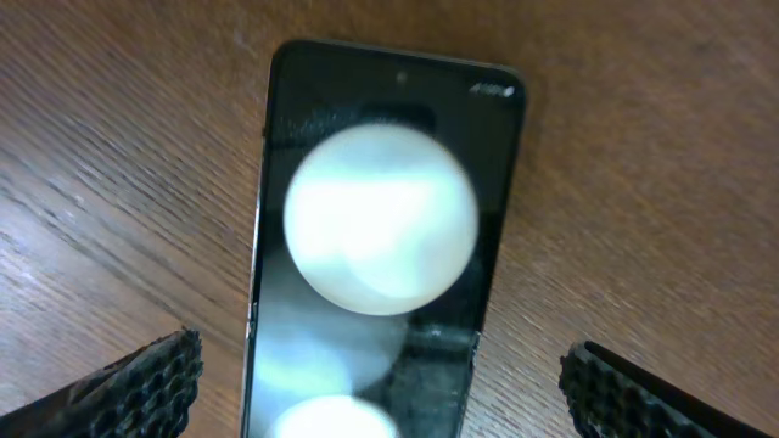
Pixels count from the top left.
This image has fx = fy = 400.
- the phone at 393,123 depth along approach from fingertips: 5 cm
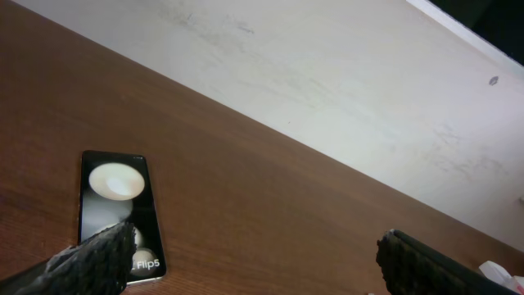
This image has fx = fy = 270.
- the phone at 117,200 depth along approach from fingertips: 16 cm
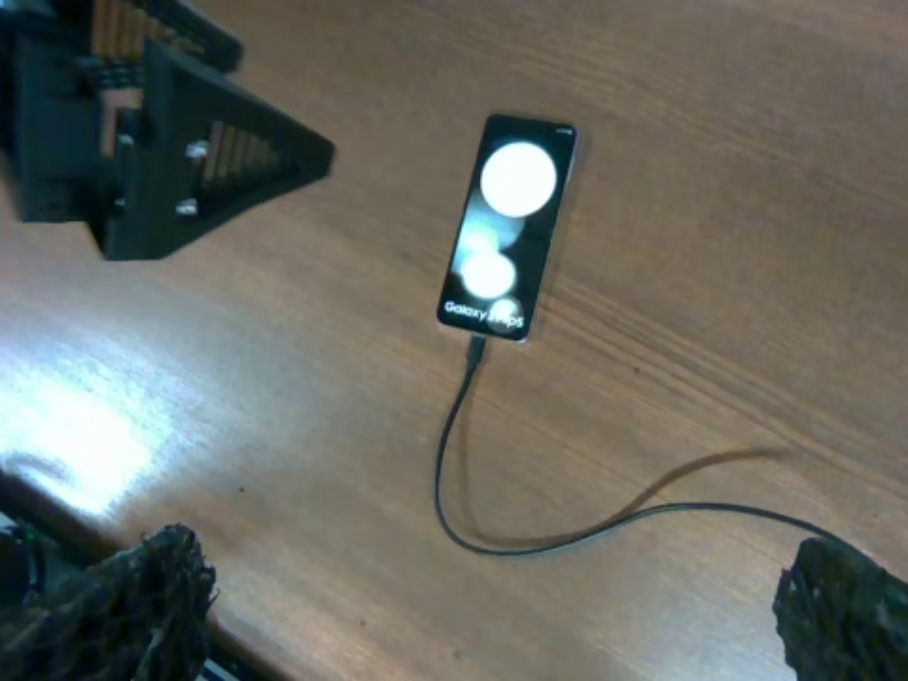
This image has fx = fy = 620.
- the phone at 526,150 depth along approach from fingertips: 41 cm
